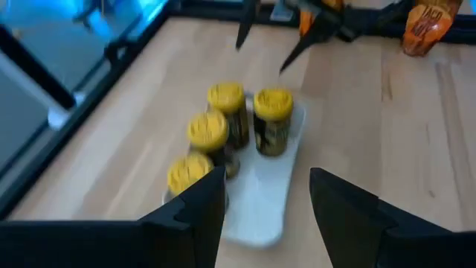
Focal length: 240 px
Question: In the camera image, which side of the gripper is the yellow lid seen at (190, 167) on: left or right?
Answer: left

Question: In the camera frame, which vertical direction should the end effector take to move away from the white tray seen at (258, 188): up or down?
Answer: up

Question: Relative to the yellow lid seen at (190, 167), where is the white tray seen at (258, 188) along the camera's left/right, up/down and forward/back axes? I need it in cm.
Answer: right 7.9 centimeters; down 4.2 centimeters; forward 9.4 centimeters

